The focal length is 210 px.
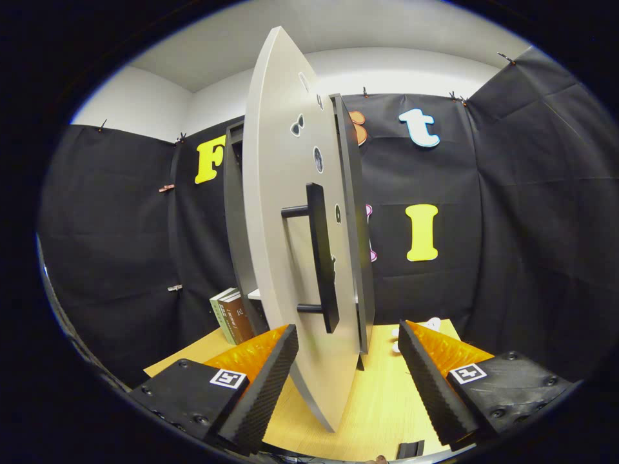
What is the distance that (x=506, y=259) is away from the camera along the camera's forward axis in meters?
0.683

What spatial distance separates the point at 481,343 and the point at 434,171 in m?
1.161

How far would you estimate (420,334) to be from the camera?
0.108 meters

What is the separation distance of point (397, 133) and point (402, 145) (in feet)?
0.285

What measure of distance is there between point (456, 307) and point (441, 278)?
241mm

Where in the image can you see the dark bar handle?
[322, 258]

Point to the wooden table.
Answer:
(380, 399)

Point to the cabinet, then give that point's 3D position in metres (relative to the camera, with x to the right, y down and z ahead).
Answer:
(238, 212), at (-0.232, -0.071, 0.655)

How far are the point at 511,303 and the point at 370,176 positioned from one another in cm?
104.9

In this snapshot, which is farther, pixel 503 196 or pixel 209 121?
pixel 209 121

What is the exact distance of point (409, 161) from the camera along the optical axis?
89.7cm

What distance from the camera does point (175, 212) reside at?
1225 mm

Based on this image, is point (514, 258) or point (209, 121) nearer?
point (514, 258)

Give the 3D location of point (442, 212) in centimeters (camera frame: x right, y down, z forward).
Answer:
(63.7, -11.8, 87.9)

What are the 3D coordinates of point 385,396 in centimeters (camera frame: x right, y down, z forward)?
(18.5, 53.6, 38.7)

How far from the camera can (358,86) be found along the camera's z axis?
92.9cm

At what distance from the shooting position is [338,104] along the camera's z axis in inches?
18.62

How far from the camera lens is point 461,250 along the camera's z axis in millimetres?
862

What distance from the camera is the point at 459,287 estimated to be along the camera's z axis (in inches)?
34.37
